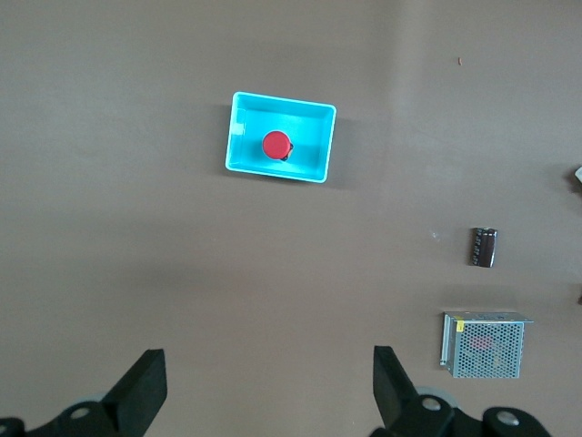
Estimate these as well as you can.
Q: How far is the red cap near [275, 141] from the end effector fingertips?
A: 36.8 cm
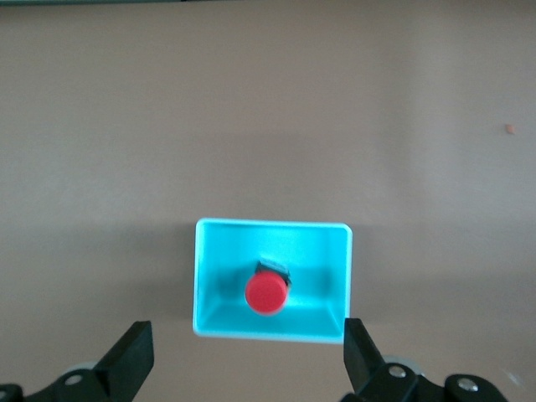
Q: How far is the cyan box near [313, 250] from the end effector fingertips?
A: 21.4 cm
